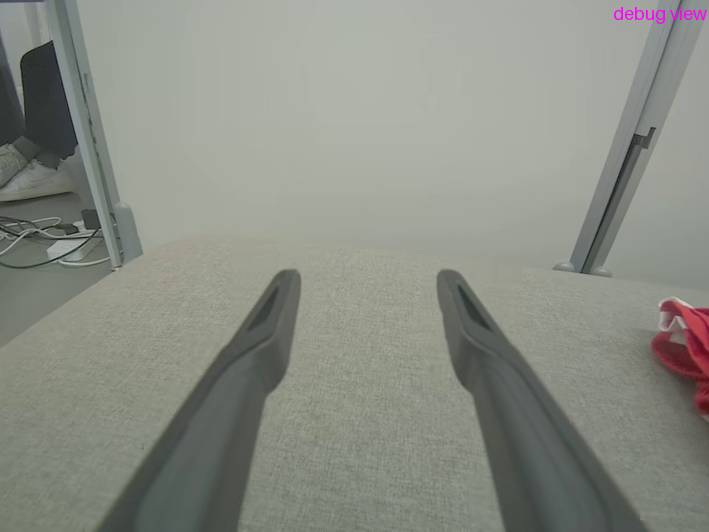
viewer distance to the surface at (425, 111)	24.4 in
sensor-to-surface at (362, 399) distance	9.3 in
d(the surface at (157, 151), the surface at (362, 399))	30.0 in
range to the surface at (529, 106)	22.7 in
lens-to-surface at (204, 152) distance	29.8 in
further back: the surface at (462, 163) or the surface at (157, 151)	the surface at (157, 151)
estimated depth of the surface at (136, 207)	34.3 in
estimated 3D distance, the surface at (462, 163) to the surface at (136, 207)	29.1 in
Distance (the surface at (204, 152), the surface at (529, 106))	24.6 in
